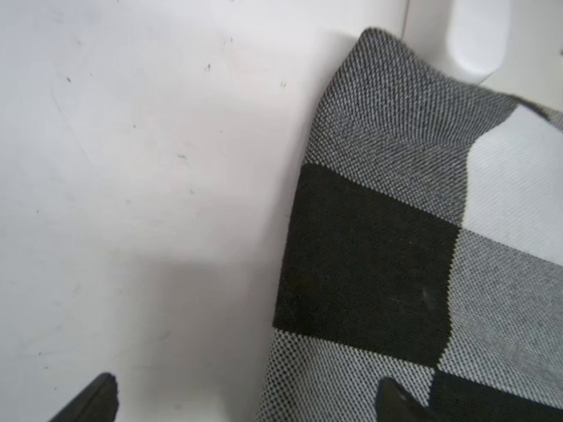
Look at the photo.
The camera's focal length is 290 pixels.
Determine the axial distance between the fingertips and the cloth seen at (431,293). -> Approx. 5.2 centimetres.
To center the gripper on the cloth, go left or right? -> Right.
